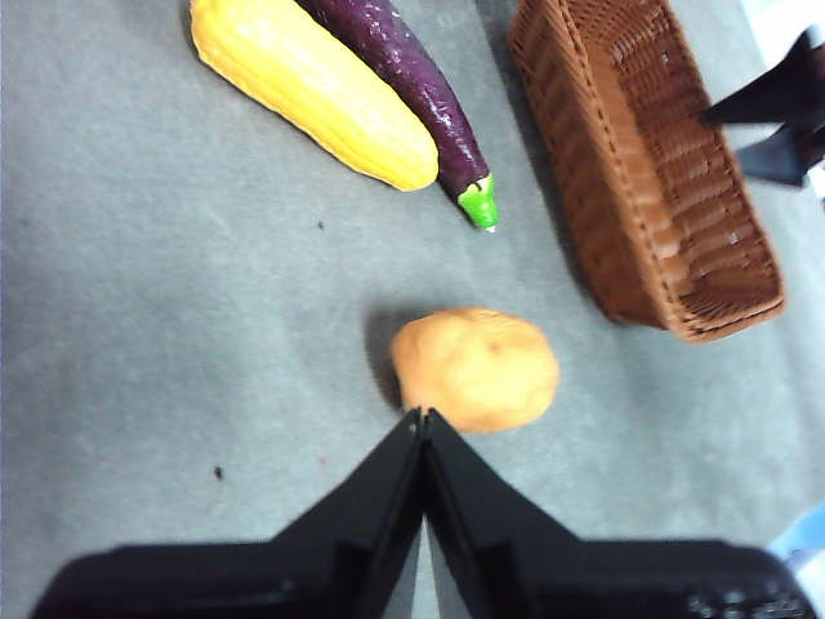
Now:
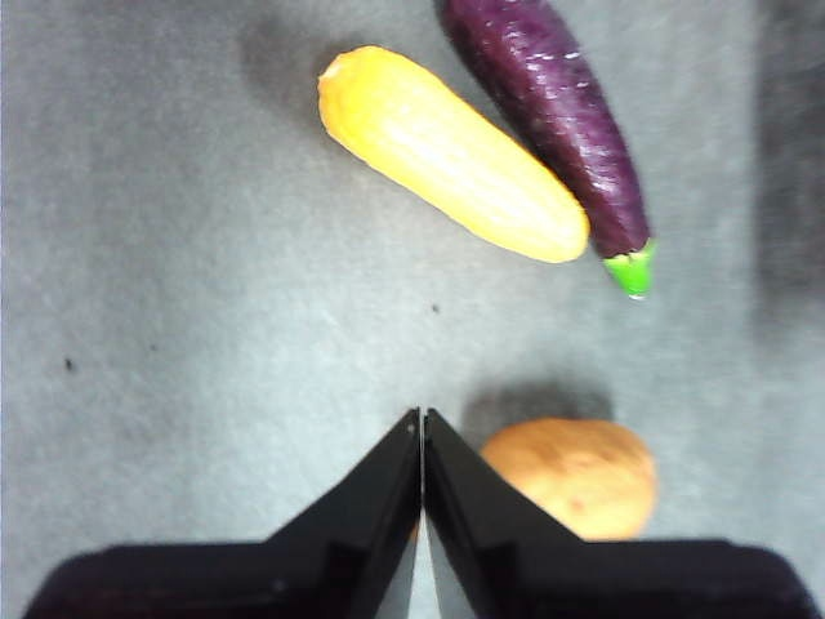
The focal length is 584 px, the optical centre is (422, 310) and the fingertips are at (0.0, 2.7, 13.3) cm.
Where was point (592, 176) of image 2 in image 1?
[431, 110]
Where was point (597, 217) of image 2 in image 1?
[444, 151]
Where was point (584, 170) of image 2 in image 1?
[425, 106]
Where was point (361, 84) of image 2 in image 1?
out of view
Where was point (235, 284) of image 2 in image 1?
[117, 174]
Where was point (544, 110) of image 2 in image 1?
[384, 52]
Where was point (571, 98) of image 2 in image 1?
[402, 42]
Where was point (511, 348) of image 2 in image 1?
[396, 270]
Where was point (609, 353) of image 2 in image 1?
[481, 285]
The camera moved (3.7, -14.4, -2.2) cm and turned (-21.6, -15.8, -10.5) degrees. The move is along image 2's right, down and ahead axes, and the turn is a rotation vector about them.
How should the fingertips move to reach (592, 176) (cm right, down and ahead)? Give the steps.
Same point in image 1: (431, 110)
Lens distortion: small
With the camera's turn undone = (431, 110) rotated by (21.6, 15.8, 10.5) degrees = (696, -188)
Disparity in y = -188 - 176 = -364 px
Pixels from centre = -188 - 310 = -498 px
Depth = (focal length * move down - pixels from centre * move ahead) / disparity = (584 * (-14.4) - (-498) * (-2.2)) / (-364) = (-8409.6 - 1095.6) / (-364) = -9505.2 / (-364) = 26.1 cm
Right of the camera = (x - centre x) * depth / focal length = (592 - 422) * 26.1 / 584 = 7.6 cm
Down from the camera = (y - centre y) * depth / focal length = (176 - 310) * 26.1 / 584 = -6.0 cm
Offset = (right, down, depth) - fingertips = (7.6, -6.0, 26.1) - (0.0, 2.7, 13.3) = (7.6, -8.7, 12.8) cm
If I closed now, would that point be between the fingertips? no
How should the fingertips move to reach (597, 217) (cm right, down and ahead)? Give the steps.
Same point in image 1: (444, 151)
Lens distortion: small
With the camera's turn undone = (444, 151) rotated by (21.6, 15.8, 10.5) degrees = (698, -122)
Disparity in y = -122 - 217 = -339 px
Pixels from centre = -122 - 310 = -432 px
Depth = (focal length * move down - pixels from centre * move ahead) / disparity = (584 * (-14.4) - (-432) * (-2.2)) / (-339) = (-8409.6 - 950.4) / (-339) = -9360 / (-339) = 27.6 cm
Right of the camera = (x - centre x) * depth / focal length = (597 - 422) * 27.6 / 584 = 8.3 cm
Down from the camera = (y - centre y) * depth / focal length = (217 - 310) * 27.6 / 584 = -4.4 cm
Offset = (right, down, depth) - fingertips = (8.3, -4.4, 27.6) - (0.0, 2.7, 13.3) = (8.3, -7.1, 14.3) cm
If I closed now, would that point be between the fingertips? no
